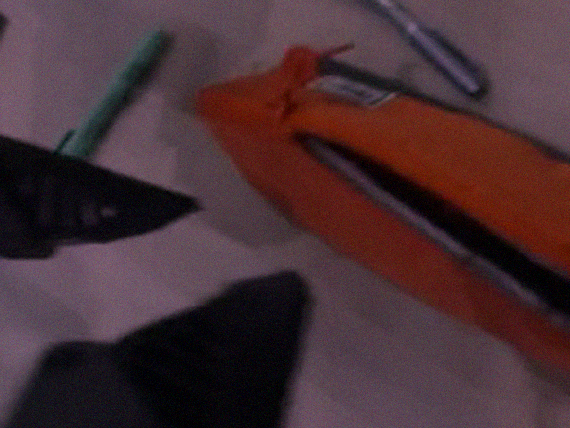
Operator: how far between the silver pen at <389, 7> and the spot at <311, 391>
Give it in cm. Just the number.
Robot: 20.3
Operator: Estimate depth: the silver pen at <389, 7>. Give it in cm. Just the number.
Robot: 40.9
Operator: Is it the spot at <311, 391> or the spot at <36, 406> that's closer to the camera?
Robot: spot at <36, 406>
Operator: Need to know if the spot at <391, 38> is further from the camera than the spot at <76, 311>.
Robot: Nope.
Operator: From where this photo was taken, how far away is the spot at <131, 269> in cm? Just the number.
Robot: 49.3
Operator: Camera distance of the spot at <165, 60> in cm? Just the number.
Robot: 48.6
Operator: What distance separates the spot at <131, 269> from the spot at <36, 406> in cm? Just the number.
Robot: 35.2
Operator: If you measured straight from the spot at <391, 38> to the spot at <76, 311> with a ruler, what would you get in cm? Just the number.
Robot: 24.7
